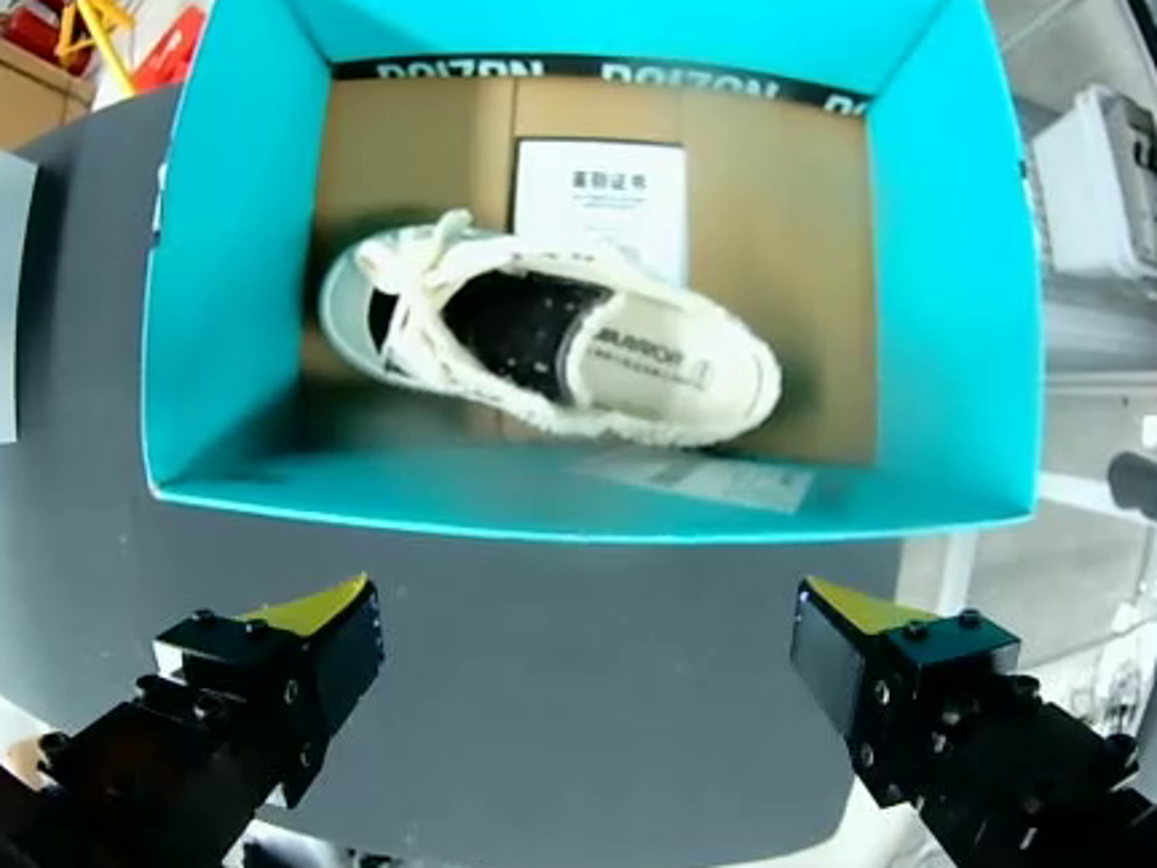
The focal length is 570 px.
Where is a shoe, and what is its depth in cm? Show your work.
Position in the image: (574, 344)
Opposite edges: (530, 424), (573, 253)
Size in the image = √((573 − 530)² + (424 − 253)²) = 176 px
True size ≈ 8.2 cm
Depth = focal length × true size / size in the image = 570 × 8.2 / 176 = 26.6 cm
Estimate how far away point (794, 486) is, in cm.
27.1
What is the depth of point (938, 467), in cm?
27.3
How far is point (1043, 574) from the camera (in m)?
0.477
